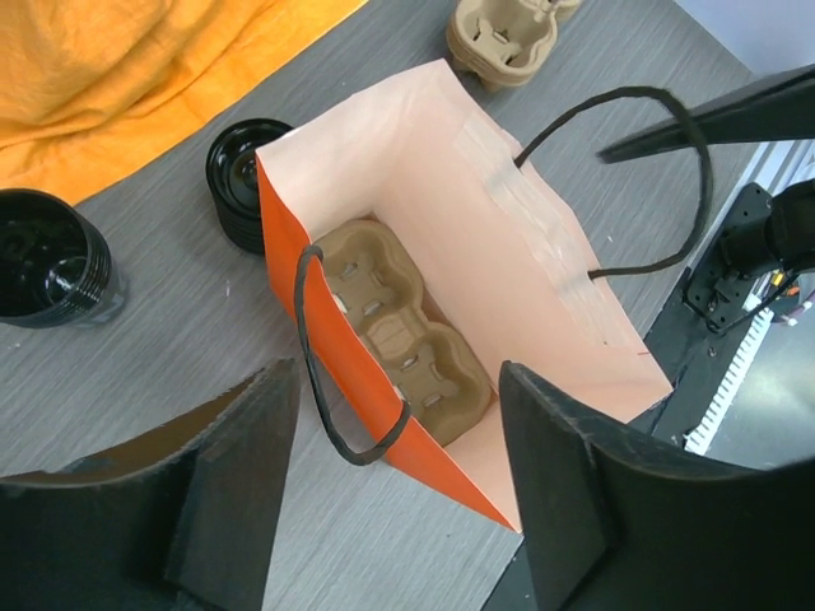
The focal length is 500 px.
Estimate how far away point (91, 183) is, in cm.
45.6
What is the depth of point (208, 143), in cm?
49.1
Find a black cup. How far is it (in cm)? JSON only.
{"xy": [60, 279], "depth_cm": 40.1}
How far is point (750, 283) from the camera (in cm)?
59.5
